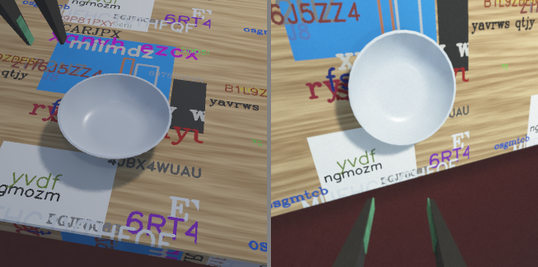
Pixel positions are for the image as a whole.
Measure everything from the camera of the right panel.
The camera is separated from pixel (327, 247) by 102 centimeters.
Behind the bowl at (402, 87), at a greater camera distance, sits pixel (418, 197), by 83 centimeters.
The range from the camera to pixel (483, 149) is 35 centimeters.
